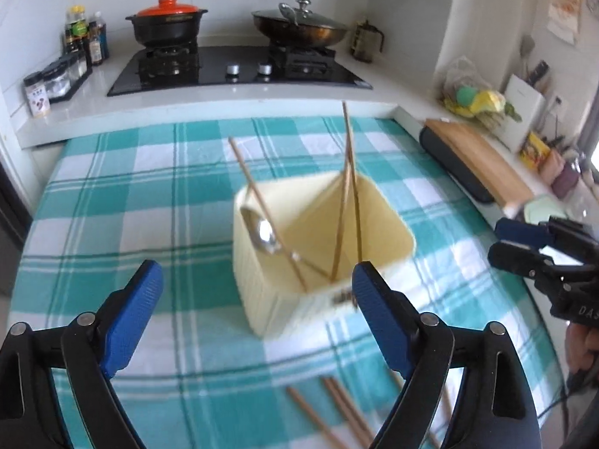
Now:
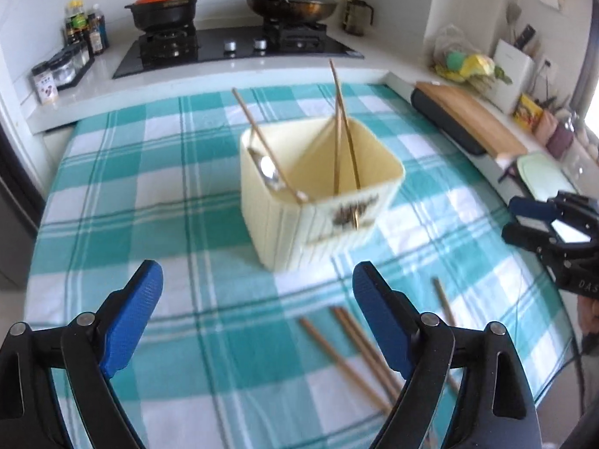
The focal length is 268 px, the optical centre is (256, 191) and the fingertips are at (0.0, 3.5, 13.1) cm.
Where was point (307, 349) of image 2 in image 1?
[293, 417]
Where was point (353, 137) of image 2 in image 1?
[360, 195]
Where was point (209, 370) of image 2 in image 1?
[192, 433]
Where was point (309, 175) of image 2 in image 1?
[308, 236]
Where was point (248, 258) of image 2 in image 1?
[237, 322]
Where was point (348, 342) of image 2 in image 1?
[335, 411]
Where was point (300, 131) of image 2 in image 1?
[301, 188]
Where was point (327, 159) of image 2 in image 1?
[329, 224]
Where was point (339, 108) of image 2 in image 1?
[348, 163]
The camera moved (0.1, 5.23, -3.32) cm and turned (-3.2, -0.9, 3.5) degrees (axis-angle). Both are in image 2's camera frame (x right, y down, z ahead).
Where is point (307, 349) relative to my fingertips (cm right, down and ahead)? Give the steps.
Match in image 1: (293, 417)
Lens distortion: too large to triangulate
Depth ≈ 24.8 cm
Right of the camera ≈ 5.5 cm
Down from the camera ≈ 17.0 cm
Offset = (right, down, depth) - fingertips = (5.5, 17.0, 24.8) - (0.0, 3.5, 13.1) = (5.5, 13.5, 11.7) cm
If I closed now, would that point be between the fingertips? no
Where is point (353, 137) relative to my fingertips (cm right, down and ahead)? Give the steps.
Match in image 1: (360, 195)
Lens distortion: too large to triangulate
Depth ≈ 32.5 cm
Right of the camera ≈ 12.7 cm
Down from the camera ≈ -7.1 cm
Offset = (right, down, depth) - fingertips = (12.7, -7.1, 32.5) - (0.0, 3.5, 13.1) = (12.7, -10.6, 19.4) cm
If I closed now, would that point be between the fingertips? no
